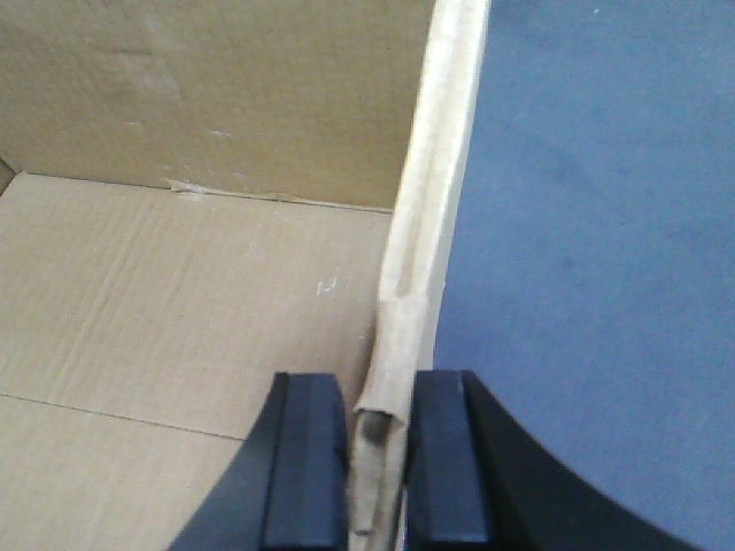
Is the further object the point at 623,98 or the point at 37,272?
the point at 623,98

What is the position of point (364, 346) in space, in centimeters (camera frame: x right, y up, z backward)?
(-0.1, -5.1, -32.3)

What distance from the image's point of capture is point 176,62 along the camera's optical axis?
0.889ft

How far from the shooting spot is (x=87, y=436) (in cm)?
29.8

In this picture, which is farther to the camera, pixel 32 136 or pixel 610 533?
pixel 32 136

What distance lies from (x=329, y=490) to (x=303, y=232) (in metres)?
0.28

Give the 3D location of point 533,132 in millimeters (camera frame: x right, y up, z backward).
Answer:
(180, 135, -617)

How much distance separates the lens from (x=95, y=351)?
32.1 cm

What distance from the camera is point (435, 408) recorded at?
0.10 meters

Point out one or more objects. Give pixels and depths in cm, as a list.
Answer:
- belt (597, 254): 53.2 cm

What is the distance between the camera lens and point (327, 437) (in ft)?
0.29

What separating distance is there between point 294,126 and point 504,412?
9.11 inches

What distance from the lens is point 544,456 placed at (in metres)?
0.08

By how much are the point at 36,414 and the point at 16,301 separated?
0.08 meters

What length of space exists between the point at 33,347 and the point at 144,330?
0.215 ft

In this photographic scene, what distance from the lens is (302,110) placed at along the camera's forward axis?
0.29 metres

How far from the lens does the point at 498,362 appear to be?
460mm

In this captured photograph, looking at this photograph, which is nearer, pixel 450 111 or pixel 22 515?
pixel 450 111
